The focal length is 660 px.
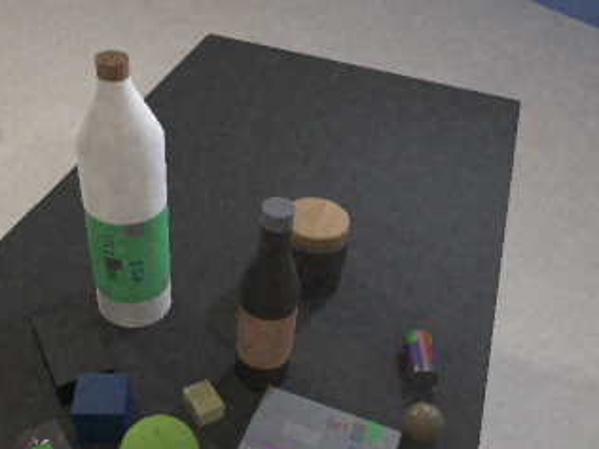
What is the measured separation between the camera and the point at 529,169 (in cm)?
238.8

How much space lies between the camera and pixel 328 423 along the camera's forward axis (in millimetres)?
672

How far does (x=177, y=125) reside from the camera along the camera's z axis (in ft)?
3.71

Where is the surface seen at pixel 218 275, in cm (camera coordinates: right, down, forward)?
(-10.5, 6.7, 85.1)

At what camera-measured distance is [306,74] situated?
1.32 m

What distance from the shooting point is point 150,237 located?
69.6 centimetres

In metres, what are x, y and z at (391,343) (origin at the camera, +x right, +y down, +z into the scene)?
(0.110, 0.144, 0.789)

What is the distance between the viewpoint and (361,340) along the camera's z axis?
789 millimetres

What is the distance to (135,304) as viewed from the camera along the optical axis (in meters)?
0.74

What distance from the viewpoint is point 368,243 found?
93.6 cm

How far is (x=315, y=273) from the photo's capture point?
0.80m

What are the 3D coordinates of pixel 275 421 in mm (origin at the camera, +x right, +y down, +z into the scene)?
(-24, 205, 666)
